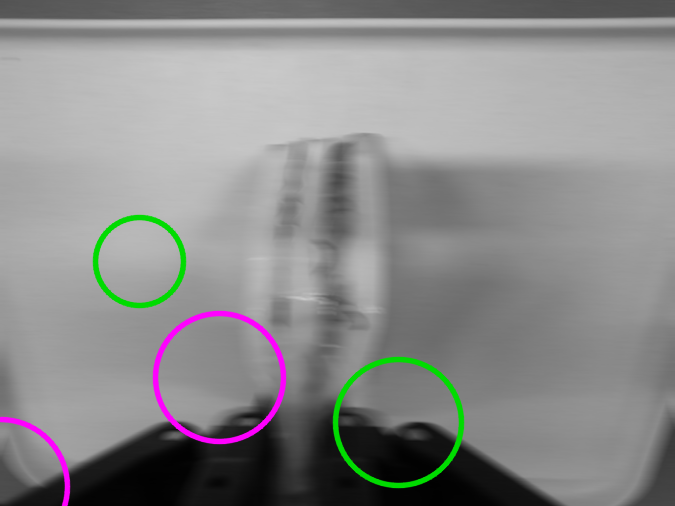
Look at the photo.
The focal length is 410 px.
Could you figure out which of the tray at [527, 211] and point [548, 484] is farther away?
point [548, 484]

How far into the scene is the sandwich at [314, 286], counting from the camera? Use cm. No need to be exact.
about 13 cm

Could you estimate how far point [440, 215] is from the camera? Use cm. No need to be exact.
about 20 cm

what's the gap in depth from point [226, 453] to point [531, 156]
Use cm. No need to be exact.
about 8 cm

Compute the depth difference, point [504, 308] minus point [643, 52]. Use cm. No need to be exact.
about 4 cm

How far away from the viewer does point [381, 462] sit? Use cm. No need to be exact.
about 11 cm

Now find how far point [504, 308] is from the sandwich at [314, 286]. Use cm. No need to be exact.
about 12 cm

